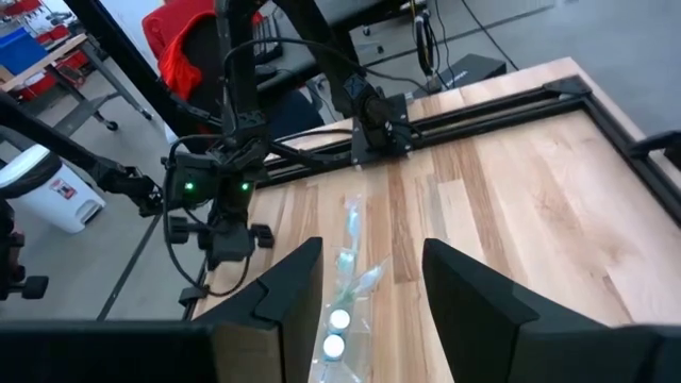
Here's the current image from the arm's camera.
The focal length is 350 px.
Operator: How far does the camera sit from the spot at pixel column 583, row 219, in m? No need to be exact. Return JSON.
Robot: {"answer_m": 0.47}
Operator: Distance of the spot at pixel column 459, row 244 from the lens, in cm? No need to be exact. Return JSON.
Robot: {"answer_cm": 51}
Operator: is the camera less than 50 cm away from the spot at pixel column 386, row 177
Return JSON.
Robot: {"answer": false}
